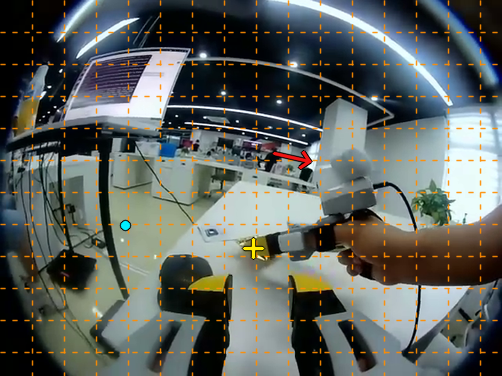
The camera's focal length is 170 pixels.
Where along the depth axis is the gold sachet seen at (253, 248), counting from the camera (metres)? The distance between the camera and the gold sachet seen at (253, 248) comes out to 0.22 m.
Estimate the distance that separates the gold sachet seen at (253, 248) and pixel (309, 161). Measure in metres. distance from the gold sachet seen at (253, 248) to pixel (309, 161) is roughly 4.97 m
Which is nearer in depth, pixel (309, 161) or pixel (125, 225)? Of the two, pixel (309, 161) and pixel (125, 225), the one nearest the camera is pixel (125, 225).
